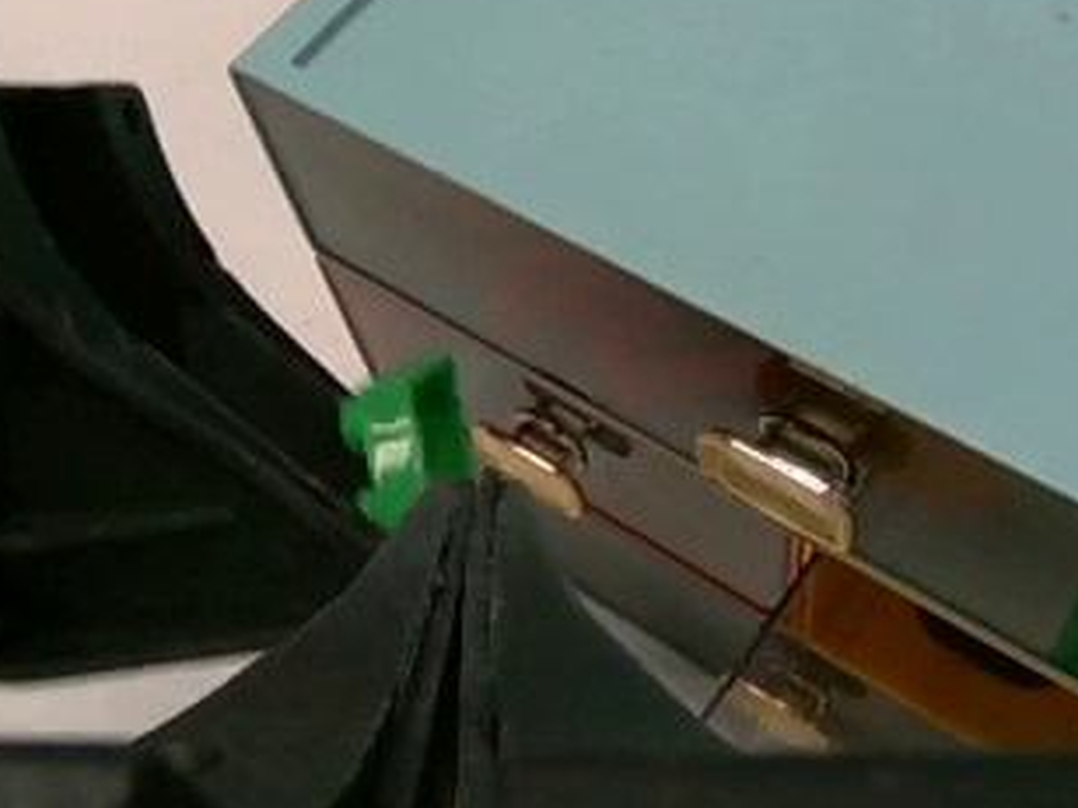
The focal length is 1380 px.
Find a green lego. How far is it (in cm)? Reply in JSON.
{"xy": [407, 417], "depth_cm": 23.1}
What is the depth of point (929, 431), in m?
0.263
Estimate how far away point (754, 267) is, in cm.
28.4
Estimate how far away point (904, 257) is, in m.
0.281
